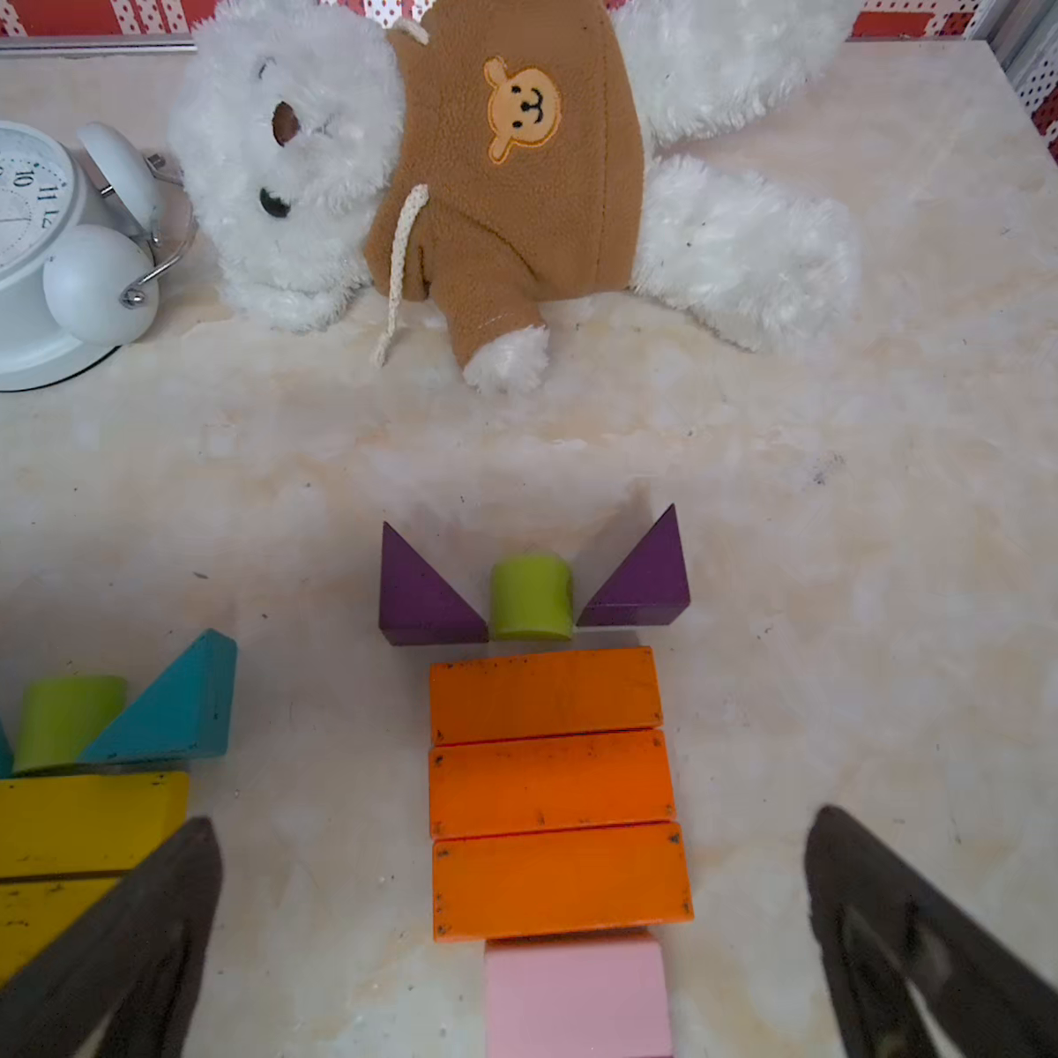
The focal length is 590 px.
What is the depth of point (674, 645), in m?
0.253
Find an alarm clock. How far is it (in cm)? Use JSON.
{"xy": [4, 255], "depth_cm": 26.4}
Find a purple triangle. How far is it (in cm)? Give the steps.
Location: (645, 592)
Opposite edges: (622, 562), (681, 611)
Size in pixels = √((681 - 622)² + (611 - 562)²) = 77 px
Real size ≈ 2.8 cm
Distance = focal length × real size / size in pixels = 590 × 2.8 / 77 = 21.5 cm
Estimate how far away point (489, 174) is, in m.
0.255
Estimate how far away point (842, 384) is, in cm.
30.5
